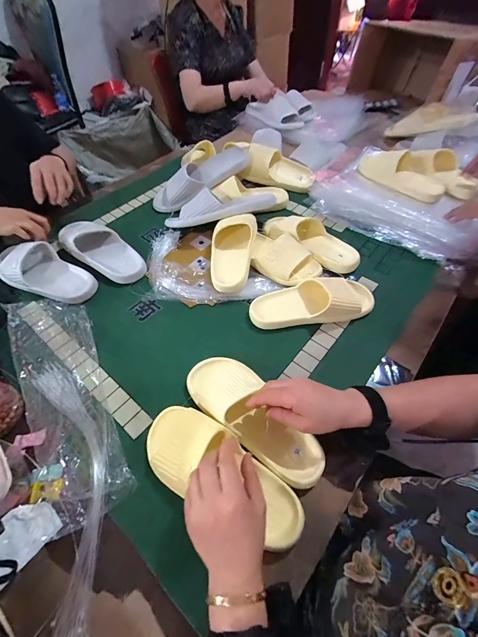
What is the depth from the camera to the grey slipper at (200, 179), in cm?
80.8
